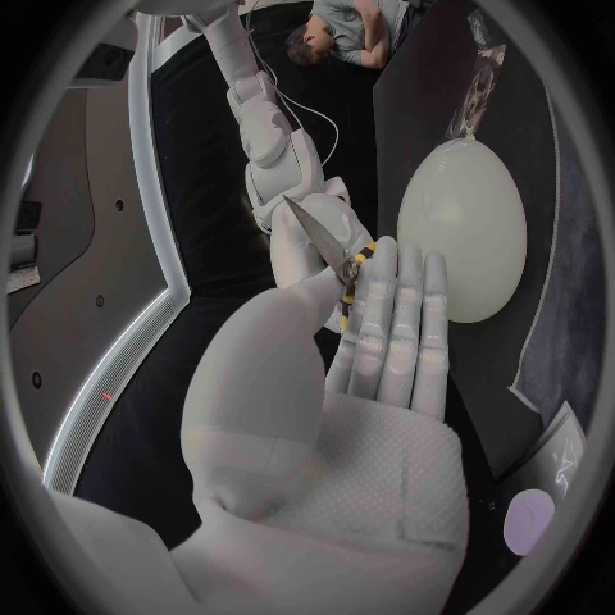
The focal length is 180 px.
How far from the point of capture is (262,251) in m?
1.311

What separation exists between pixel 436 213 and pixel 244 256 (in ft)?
4.622

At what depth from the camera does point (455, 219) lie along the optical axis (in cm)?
11.4

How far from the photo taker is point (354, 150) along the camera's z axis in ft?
3.006

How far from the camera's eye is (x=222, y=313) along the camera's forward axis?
1.236 meters

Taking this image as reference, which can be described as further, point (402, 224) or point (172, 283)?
point (172, 283)

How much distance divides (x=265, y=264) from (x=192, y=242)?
736 mm

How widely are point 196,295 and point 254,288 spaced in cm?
70.7

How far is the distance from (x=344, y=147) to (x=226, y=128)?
0.838 meters

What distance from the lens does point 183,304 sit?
1424 millimetres

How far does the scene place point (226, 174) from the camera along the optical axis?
105.4 cm

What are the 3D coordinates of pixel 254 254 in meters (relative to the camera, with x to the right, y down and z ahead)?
(-0.441, -0.344, 1.324)

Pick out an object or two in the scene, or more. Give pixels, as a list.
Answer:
- scissors [344,270]

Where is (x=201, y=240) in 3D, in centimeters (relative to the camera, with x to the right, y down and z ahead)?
(-94.3, -47.5, 130.7)

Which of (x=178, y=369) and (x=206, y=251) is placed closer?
(x=178, y=369)

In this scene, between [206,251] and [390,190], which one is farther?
[206,251]

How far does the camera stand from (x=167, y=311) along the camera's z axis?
1.230m

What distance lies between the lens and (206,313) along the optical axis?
1.279 meters
